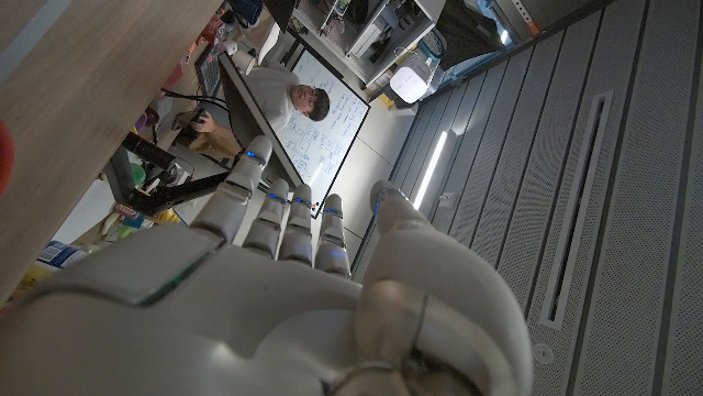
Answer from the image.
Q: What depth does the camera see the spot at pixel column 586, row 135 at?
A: Approximately 4.3 feet.
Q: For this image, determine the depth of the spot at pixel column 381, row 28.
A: Maybe 6.8 feet.
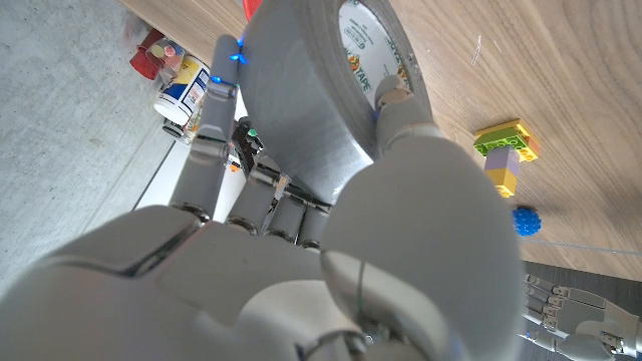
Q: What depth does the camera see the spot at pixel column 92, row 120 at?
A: Approximately 2.5 feet.
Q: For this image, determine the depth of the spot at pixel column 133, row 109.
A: Maybe 3.2 feet.
